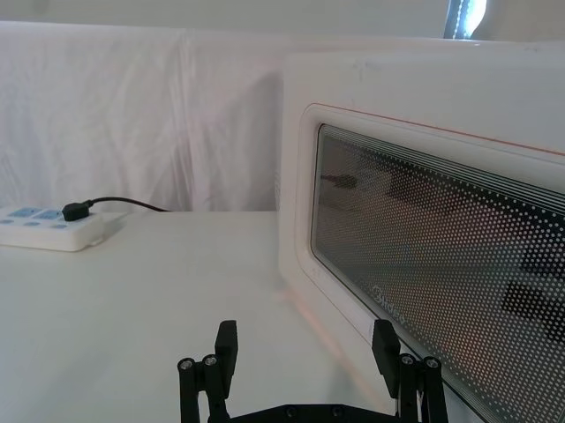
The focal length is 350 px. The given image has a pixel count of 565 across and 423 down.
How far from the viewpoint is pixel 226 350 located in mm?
159

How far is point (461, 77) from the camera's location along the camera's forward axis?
0.17m

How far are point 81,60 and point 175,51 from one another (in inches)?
6.16

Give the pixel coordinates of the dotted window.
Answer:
[441,265]

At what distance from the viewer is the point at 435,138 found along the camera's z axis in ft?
0.62

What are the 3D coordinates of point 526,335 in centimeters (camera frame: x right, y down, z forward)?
(11.2, 5.8, 16.1)

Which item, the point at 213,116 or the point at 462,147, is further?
the point at 213,116

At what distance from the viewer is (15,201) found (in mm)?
657

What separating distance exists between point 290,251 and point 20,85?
56.1 cm

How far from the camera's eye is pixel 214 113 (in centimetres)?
62.9

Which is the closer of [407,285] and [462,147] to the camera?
[462,147]

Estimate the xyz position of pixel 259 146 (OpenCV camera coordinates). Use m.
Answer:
(-0.048, -0.122, 0.657)

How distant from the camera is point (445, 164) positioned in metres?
0.19

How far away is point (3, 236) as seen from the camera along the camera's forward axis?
48.1cm

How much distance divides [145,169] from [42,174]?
188 millimetres

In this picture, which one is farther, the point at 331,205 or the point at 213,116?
the point at 213,116

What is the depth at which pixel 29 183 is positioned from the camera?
648 mm

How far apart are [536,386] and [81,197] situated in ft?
2.37
